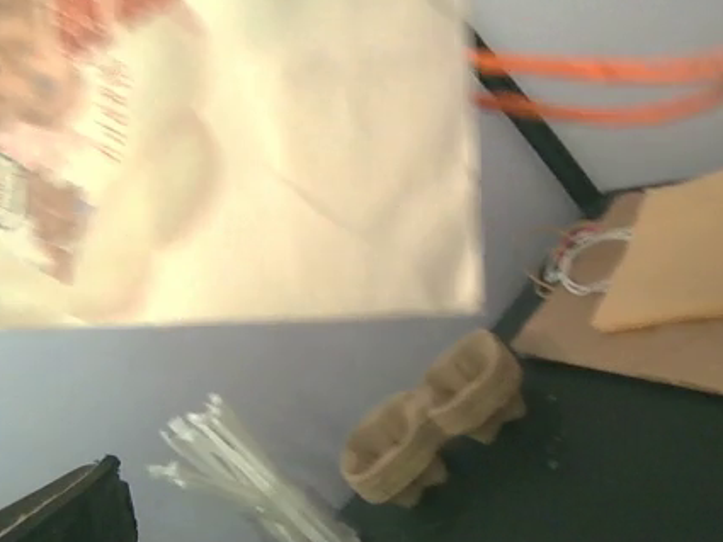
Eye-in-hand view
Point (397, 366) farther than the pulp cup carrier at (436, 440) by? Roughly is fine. 24 cm
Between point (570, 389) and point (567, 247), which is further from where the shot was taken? Point (567, 247)
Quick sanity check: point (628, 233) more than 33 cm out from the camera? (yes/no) Yes
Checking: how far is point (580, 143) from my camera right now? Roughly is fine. 94 cm
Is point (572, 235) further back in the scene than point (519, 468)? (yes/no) Yes
